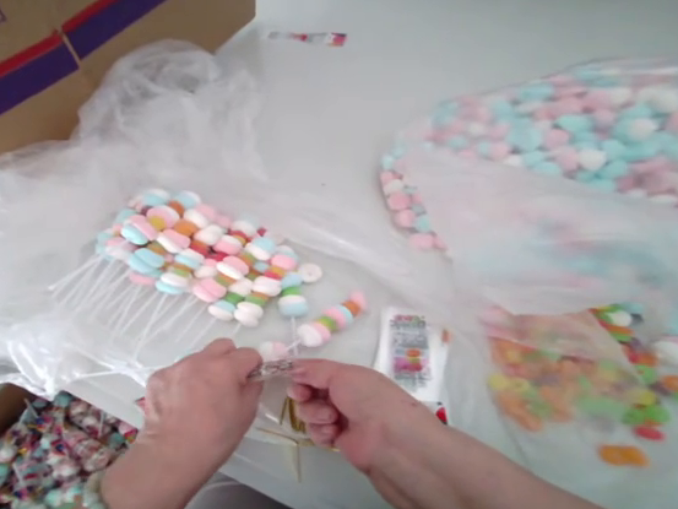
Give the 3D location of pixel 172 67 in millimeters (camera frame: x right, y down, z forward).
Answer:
(-224, -334, 502)

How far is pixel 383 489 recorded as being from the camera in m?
0.24

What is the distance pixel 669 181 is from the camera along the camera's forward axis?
0.41 metres

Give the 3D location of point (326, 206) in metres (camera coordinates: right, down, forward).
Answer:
(-0.016, -0.067, 0.422)

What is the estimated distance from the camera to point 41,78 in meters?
0.35

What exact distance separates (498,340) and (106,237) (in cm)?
39.8

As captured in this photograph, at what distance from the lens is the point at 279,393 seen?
0.33 metres

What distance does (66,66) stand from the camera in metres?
0.36

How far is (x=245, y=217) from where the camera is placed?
392 mm

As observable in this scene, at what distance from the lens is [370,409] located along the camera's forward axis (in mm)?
251

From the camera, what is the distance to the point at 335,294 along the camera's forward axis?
41.8 centimetres

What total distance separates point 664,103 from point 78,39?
564mm

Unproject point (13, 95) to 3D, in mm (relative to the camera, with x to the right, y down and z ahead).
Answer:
(-310, -203, 328)

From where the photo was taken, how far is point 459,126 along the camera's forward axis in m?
0.47
